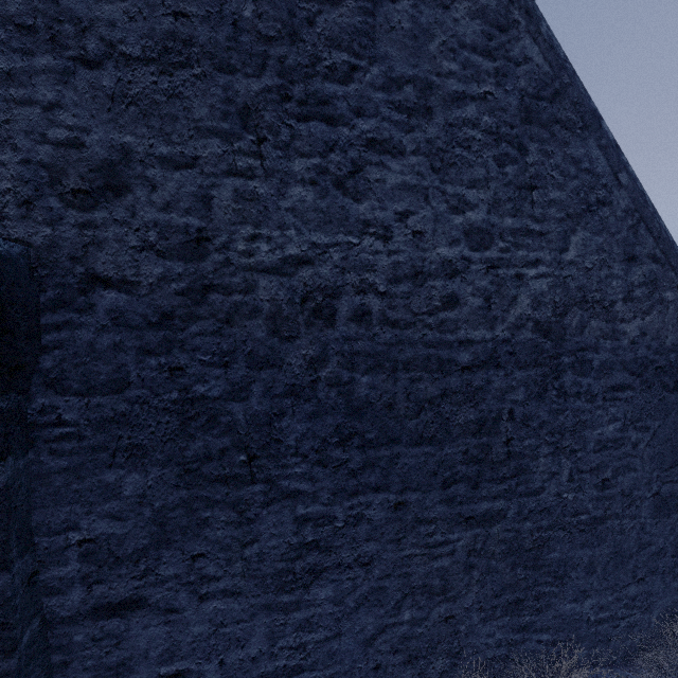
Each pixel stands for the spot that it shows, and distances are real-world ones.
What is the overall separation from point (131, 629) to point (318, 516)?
124 cm

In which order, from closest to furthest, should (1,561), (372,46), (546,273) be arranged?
1. (1,561)
2. (372,46)
3. (546,273)

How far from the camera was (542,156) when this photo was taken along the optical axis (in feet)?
7.97

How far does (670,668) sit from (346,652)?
294cm

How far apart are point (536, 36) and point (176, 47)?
235 cm

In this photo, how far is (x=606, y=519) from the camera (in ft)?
9.52

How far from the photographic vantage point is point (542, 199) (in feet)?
8.07

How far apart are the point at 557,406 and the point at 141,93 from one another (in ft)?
11.2

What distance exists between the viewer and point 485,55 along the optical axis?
7.38ft

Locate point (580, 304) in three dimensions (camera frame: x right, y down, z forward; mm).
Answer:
(1876, -268, 2639)

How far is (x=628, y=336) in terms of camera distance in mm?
2799

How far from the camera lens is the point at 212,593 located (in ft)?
6.90

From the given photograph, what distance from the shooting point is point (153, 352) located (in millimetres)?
1900

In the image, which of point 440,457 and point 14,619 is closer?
point 14,619

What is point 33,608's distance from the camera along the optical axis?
182cm

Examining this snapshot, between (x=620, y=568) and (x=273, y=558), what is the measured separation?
9.96 ft

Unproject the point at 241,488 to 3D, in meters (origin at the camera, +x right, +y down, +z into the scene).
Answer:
(-0.60, 0.92, 2.09)

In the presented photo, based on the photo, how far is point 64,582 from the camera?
188cm

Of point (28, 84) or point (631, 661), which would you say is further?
point (631, 661)

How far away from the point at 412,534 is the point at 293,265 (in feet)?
6.74

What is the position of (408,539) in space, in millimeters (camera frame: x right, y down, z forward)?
(498, 1441, 2434)

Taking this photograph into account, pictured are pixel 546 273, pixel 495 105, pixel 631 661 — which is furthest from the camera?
pixel 631 661
